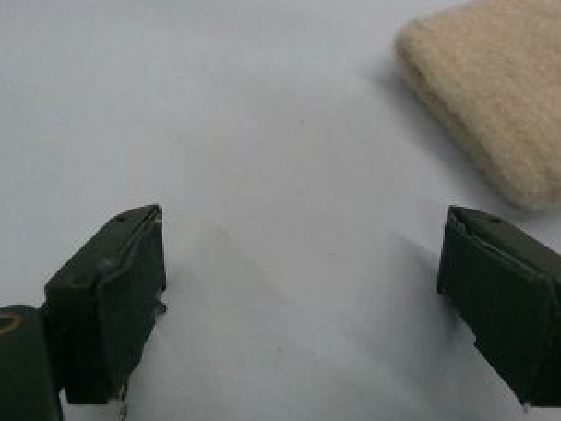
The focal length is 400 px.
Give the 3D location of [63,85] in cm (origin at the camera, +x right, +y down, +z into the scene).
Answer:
(-7.6, -4.4, 13.8)

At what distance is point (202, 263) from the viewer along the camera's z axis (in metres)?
0.108

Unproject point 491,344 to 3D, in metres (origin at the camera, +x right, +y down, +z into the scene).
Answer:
(0.040, 0.025, 0.076)

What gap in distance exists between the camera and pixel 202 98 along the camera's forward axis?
137 mm

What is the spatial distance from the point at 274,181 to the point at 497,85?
0.229 ft

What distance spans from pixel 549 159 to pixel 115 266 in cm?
10.7

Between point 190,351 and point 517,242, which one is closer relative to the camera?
point 517,242

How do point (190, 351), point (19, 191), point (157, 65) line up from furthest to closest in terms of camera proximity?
point (157, 65)
point (19, 191)
point (190, 351)

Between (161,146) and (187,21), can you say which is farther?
(187,21)

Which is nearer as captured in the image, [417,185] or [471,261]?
[471,261]

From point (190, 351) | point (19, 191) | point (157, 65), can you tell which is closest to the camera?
point (190, 351)

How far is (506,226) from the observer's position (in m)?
0.083

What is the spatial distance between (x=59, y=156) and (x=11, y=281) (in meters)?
0.041

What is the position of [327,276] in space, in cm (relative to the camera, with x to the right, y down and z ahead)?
(1.2, 1.8, 10.8)

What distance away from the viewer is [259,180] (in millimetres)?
122

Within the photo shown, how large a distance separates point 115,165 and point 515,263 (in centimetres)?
10.8

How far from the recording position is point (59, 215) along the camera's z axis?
0.114m

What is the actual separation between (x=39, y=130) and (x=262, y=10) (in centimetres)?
9.6

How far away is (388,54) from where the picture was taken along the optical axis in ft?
0.494

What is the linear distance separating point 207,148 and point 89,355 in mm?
79

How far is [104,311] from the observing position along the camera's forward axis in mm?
61

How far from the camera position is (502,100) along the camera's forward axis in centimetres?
11.4

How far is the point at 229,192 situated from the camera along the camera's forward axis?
119 millimetres
